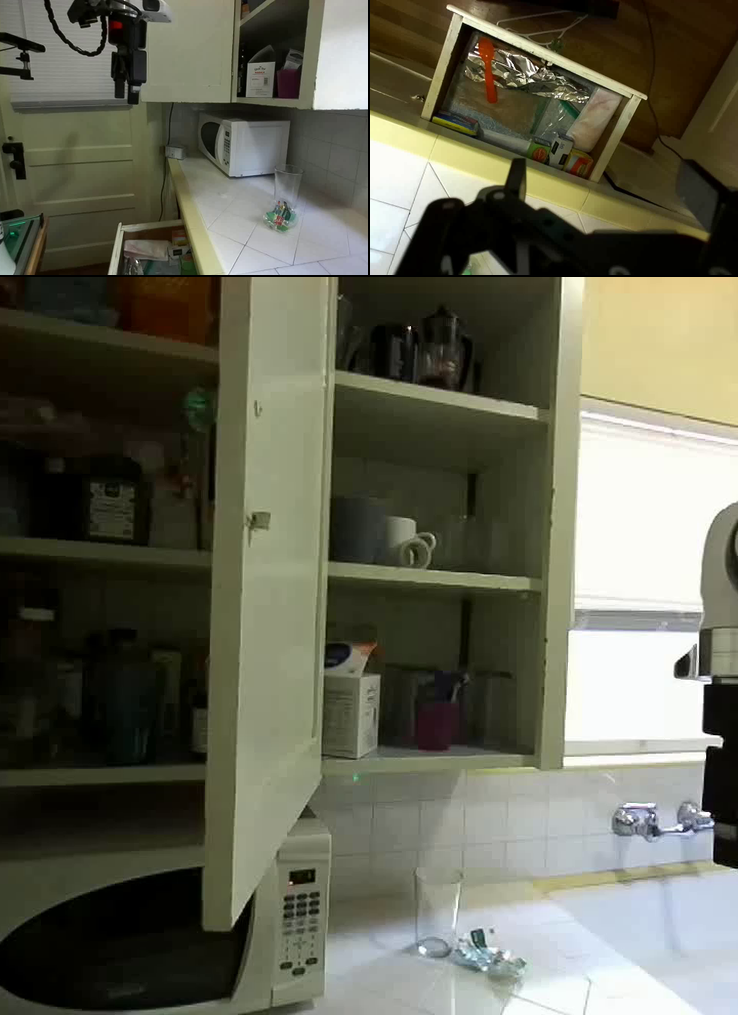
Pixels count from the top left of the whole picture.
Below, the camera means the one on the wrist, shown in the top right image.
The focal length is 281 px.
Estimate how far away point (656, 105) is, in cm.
144.6
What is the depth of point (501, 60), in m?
0.637
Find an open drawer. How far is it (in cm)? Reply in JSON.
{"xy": [598, 79], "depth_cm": 60.5}
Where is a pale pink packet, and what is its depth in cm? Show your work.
Pixel: (596, 116)
Endpoints: (581, 112), (606, 127)
Size in pixels = sqrt((606 - 581)^2 + (127 - 112)^2) = 29 px
Actual size ≈ 7.2 cm
Depth = focal length * actual size / size in pixels = 281 * 7.2 / 29 = 69.8 cm
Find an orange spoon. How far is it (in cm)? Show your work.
Pixel: (489, 81)
Endpoints: (485, 38), (489, 102)
Size in pixels = sqrt((489 - 485)^2 + (102 - 38)^2) = 64 px
Actual size ≈ 14.6 cm
Depth = focal length * actual size / size in pixels = 281 * 14.6 / 64 = 64.1 cm
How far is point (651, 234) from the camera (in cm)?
9.6
